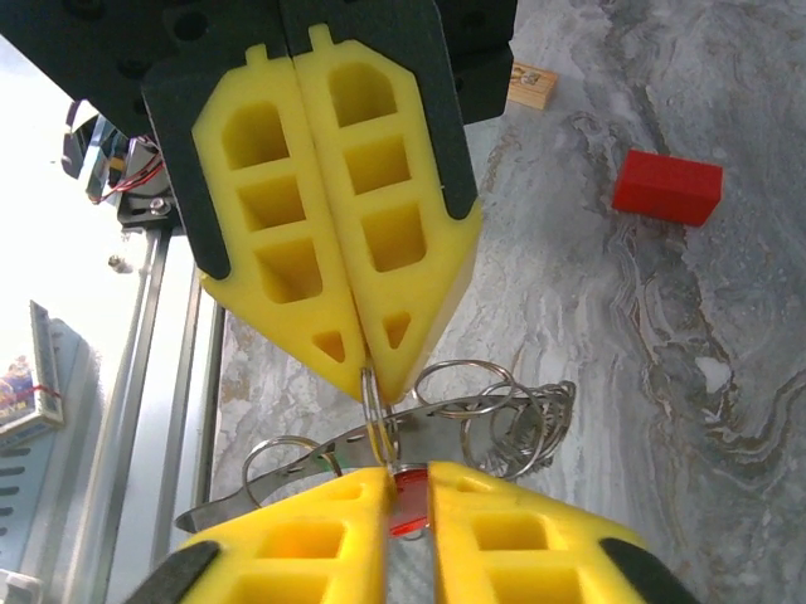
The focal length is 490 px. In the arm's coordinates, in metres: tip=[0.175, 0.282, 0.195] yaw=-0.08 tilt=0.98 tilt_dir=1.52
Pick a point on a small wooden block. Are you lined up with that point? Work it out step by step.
Small wooden block: pixel (530, 82)
Where the gripper would land, going straight down: (423, 555)
Offset right in the image ~ 0.097 m
Offset up in the image ~ 0.337 m
Image right, in the arm's axes = (cos(yaw), sin(yaw)) = (cos(-0.08), sin(-0.08)) = (0.997, -0.080)
Image up, in the arm's axes = (-sin(yaw), cos(yaw)) = (0.080, 0.997)
Move = offset right * image right + offset up * image up = 0.097 * (0.997, -0.080) + 0.337 * (0.080, 0.997) = (0.124, 0.328) m
Target = tip + move = (0.175, 0.282) + (0.124, 0.328) = (0.299, 0.610) m
Distance to move = sqrt(0.124**2 + 0.328**2) = 0.351 m
Lined up (within 0.02 m)? 0.351 >= 0.02, so no
